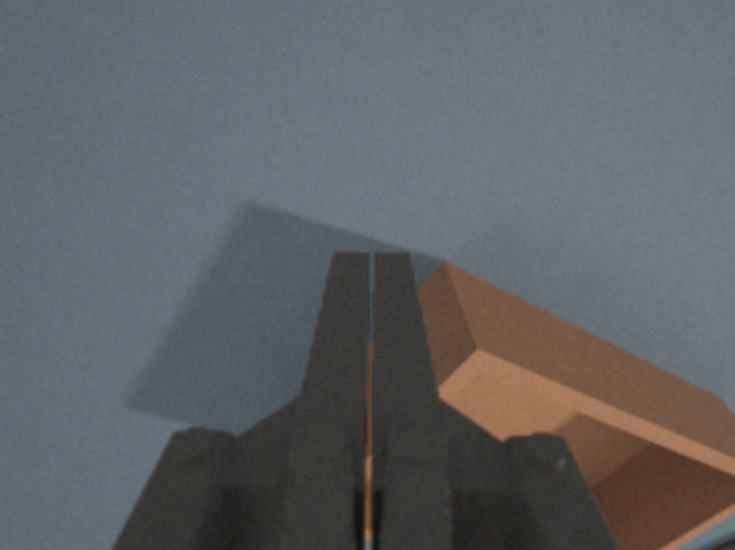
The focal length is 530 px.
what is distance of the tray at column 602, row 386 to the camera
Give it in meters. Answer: 0.195 meters
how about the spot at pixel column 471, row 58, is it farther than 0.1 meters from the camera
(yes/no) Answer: Yes
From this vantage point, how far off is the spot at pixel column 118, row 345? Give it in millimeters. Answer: 206 millimeters
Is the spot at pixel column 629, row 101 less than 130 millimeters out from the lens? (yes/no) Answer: No
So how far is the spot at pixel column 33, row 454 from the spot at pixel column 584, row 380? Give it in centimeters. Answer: 23.0 centimeters
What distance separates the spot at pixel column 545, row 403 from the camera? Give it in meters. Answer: 0.252 meters
